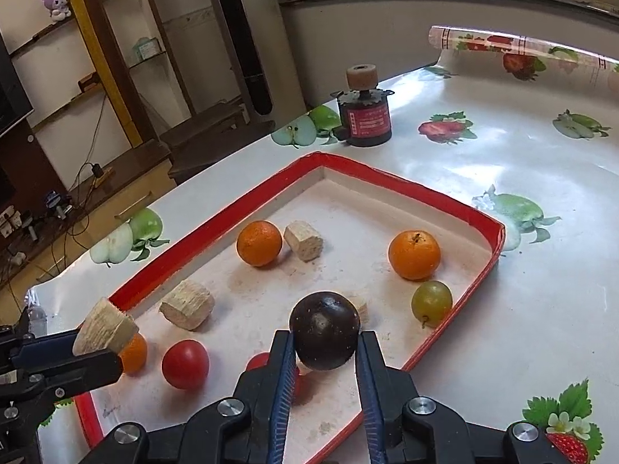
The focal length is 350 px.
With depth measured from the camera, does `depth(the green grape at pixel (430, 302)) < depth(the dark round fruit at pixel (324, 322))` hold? no
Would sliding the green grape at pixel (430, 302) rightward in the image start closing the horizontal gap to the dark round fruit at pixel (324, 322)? no
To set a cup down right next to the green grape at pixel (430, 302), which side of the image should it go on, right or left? right
